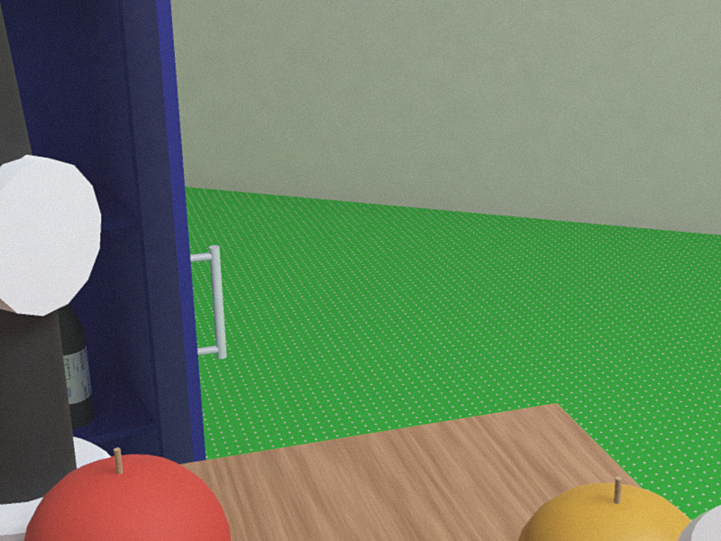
Give me the range from the camera to pixel (122,519).
1. 14 centimetres
2. 8 centimetres
3. 24 centimetres
4. 42 centimetres
Answer: 4. 42 centimetres
What's the distance to pixel (113,499) from the camera position?
1. 42 centimetres
2. 12 centimetres
3. 18 centimetres
4. 28 centimetres
Answer: 1. 42 centimetres
How do pixel (68,391) and pixel (449,533) compare, which is closer to the camera?
1. pixel (68,391)
2. pixel (449,533)
Answer: 2. pixel (449,533)
Any idea how far pixel (113,499) is from pixel (66,185)?
1. 20 centimetres
2. 13 centimetres
Answer: 2. 13 centimetres
What's the z-distance of pixel (66,185) from the camera?
1. 46 centimetres
2. 12 centimetres
3. 24 centimetres
Answer: 1. 46 centimetres
Measure the straight-line distance from pixel (25,215) to pixel (122,519).
1. 43 centimetres
2. 12 centimetres
3. 23 centimetres
4. 81 centimetres
Answer: 2. 12 centimetres
How distant is pixel (449,533) from pixel (68,391)?
1. 376 centimetres
2. 208 centimetres
3. 115 centimetres
Answer: 3. 115 centimetres
How far off is pixel (25,215) from whoever took this picture?
1. 44 centimetres
2. 28 centimetres
Answer: 1. 44 centimetres
